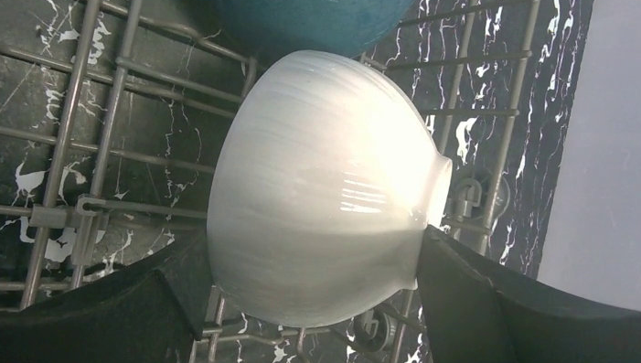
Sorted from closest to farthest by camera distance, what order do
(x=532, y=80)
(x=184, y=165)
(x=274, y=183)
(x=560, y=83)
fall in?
(x=274, y=183) → (x=184, y=165) → (x=532, y=80) → (x=560, y=83)

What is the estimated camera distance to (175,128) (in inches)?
7.42

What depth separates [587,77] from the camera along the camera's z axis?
50.8cm

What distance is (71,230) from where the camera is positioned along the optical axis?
0.549 feet

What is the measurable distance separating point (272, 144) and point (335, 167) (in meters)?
0.02

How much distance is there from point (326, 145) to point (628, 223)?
508 mm

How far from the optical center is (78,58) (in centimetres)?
15.4

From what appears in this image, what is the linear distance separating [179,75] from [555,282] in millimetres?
531

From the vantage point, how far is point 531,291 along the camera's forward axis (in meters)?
0.08

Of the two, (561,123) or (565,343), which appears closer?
(565,343)

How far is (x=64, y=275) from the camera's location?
0.17 metres

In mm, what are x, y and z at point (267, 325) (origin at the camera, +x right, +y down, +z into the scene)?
(-32, 88, 242)

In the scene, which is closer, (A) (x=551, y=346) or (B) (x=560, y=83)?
(A) (x=551, y=346)

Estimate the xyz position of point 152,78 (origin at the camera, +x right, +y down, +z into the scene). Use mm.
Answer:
(-76, -46, 177)

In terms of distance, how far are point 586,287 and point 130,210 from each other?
53.4cm

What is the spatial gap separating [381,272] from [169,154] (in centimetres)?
11.8

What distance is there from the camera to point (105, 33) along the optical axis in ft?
0.54

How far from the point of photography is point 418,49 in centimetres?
29.3

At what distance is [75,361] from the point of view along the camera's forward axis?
6.1 centimetres

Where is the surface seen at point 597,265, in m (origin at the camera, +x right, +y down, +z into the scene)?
(0.342, 0.104, 0.484)

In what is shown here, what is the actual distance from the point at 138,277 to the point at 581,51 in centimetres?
57.3

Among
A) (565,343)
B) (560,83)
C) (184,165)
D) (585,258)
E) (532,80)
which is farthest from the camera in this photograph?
(585,258)
